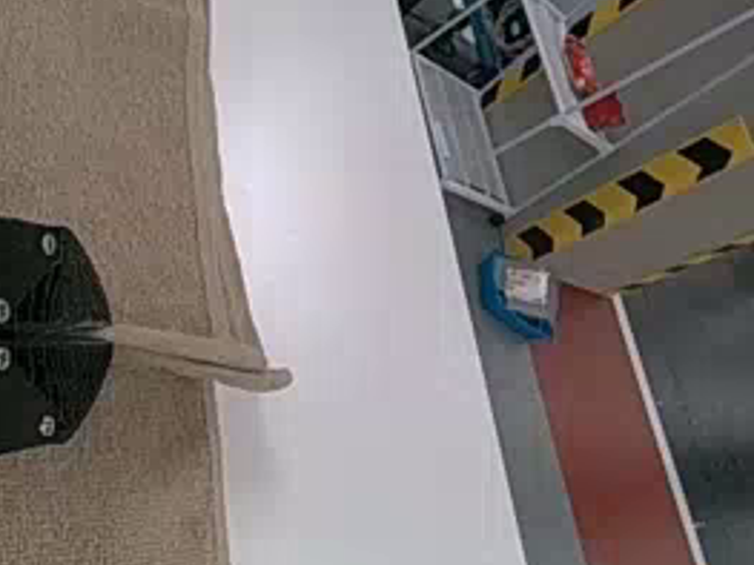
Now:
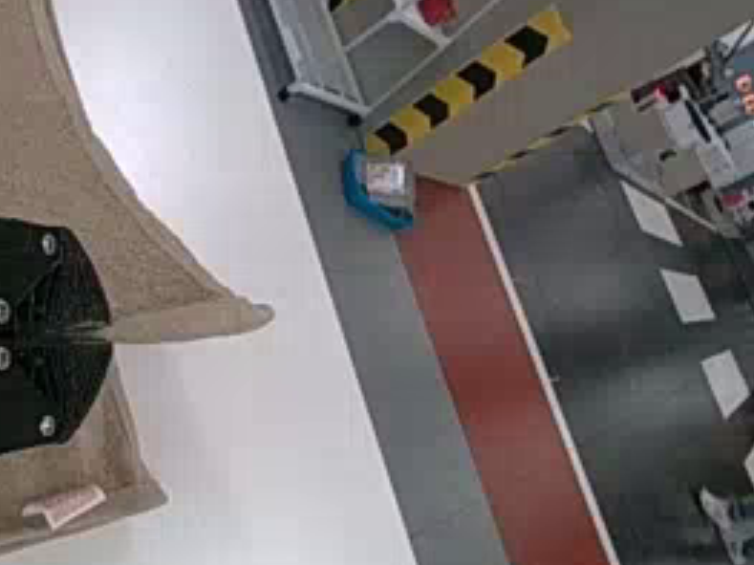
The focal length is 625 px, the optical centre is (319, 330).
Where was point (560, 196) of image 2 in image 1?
[713, 310]
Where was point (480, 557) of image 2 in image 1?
out of view
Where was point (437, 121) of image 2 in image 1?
[589, 229]
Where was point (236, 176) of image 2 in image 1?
[415, 369]
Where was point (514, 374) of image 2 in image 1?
[653, 514]
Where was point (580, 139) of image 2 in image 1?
[741, 252]
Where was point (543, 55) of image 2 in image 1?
[723, 170]
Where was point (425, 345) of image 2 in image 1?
[554, 472]
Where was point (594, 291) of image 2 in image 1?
[749, 421]
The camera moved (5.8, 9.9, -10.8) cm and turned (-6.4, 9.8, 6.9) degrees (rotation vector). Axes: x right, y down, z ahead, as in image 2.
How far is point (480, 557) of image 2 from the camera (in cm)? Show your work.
In image 1: out of view, so can't triangulate
Estimated depth ~ 197.7 cm
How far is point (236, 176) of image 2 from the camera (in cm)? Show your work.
In image 1: (415, 369)
Lens distortion: small
Without the rotation = (415, 369) rotated by (6.4, -9.8, -6.9) degrees = (307, 294)
Disparity in y = 294 - 176 = 118 px
Pixels from centre = 294 - 330 = -36 px
Depth = (focal length * move down - pixels from centre * move ahead) / disparity = (625 * 9.9 - (-36) * (-10.8)) / 118 = (6187.5 - 388.8) / 118 = 5798.7 / 118 = 49.1 cm
